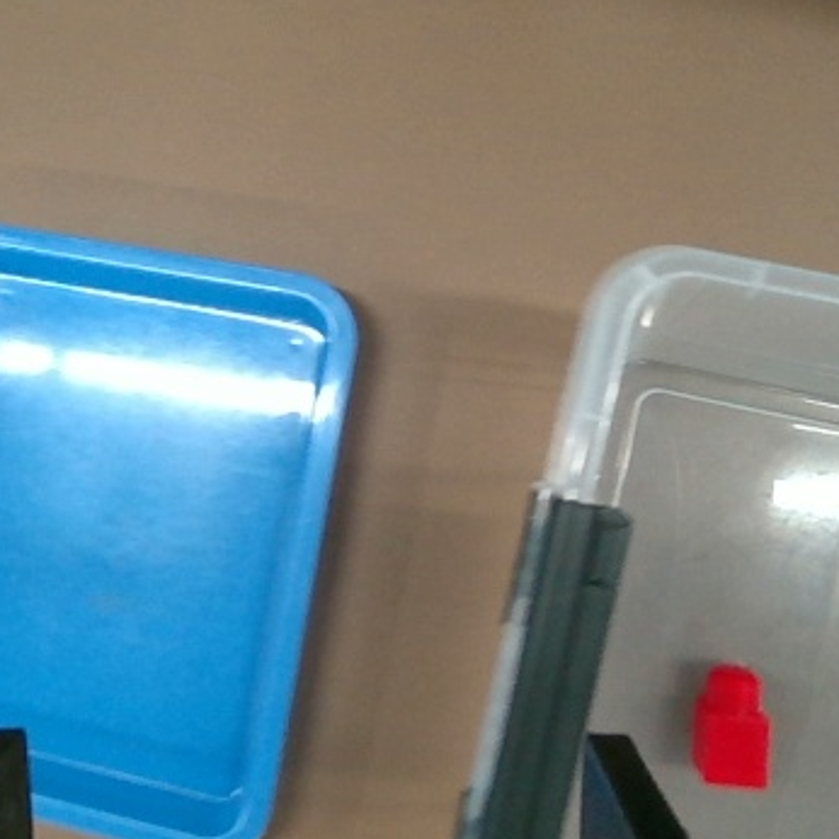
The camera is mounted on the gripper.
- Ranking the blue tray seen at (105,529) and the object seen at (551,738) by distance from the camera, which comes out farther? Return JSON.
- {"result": "blue tray"}
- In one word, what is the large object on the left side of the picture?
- Tray
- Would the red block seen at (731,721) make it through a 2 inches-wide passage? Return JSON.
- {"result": true}
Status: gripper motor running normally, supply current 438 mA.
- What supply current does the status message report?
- 438 mA
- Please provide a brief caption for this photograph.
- Two containers on a brown surface
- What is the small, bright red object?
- A toy block
